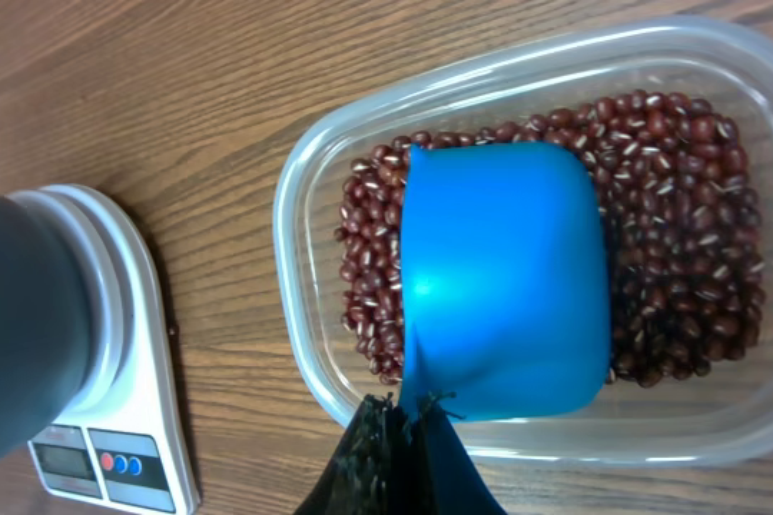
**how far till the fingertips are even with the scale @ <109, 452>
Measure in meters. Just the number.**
0.150

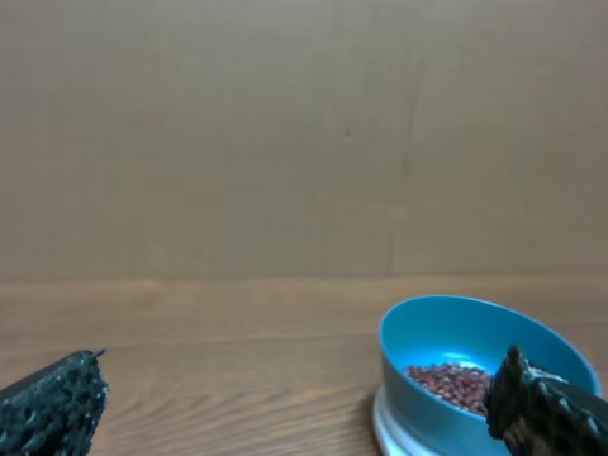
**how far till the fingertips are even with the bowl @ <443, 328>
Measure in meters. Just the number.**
0.260

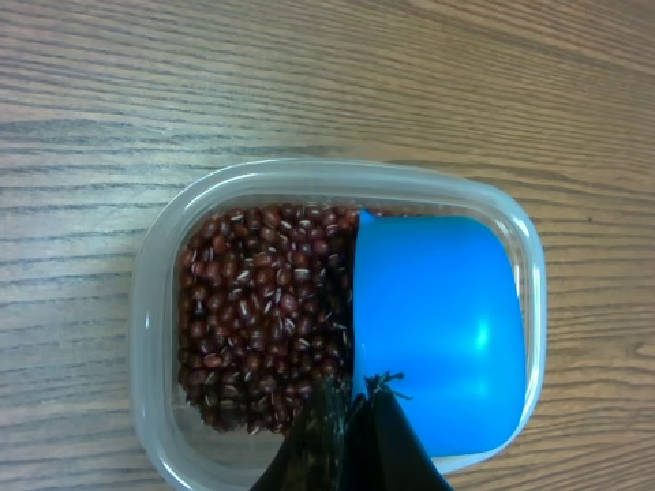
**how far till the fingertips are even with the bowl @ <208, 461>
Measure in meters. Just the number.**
0.030

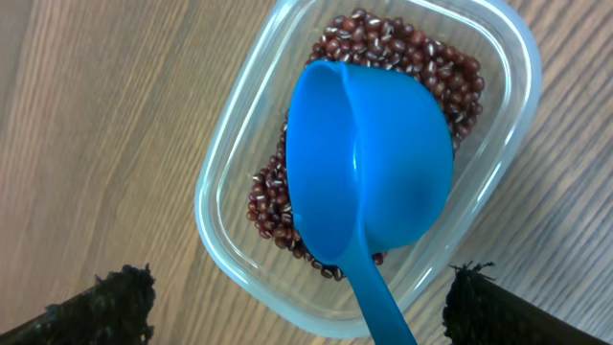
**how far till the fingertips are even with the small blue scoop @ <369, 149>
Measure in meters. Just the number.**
0.027

